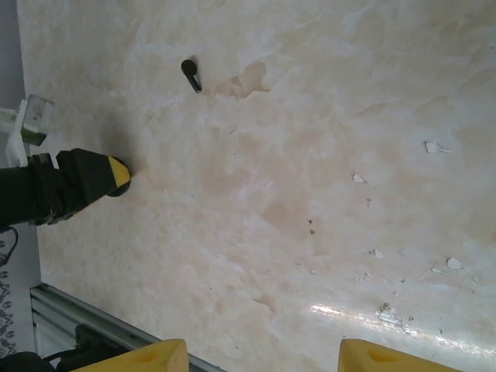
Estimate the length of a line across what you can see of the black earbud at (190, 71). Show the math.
Physical size ~ 3.2 cm
Edge pixels: (185, 60), (200, 91)
Apparent size = sqrt((200 - 185)**2 + (91 - 60)**2) = 34 px
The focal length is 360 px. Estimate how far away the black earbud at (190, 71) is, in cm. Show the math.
Distance from the camera = focal length * physical size / apparent size = 360 * 3.2 / 34 = 33.9 cm
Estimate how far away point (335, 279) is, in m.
0.271
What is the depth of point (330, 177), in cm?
26.5
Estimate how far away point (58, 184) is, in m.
0.346
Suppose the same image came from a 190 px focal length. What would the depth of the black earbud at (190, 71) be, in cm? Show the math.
Distance from the camera = focal length * physical size / apparent size = 190 * 3.2 / 34 = 17.9 cm
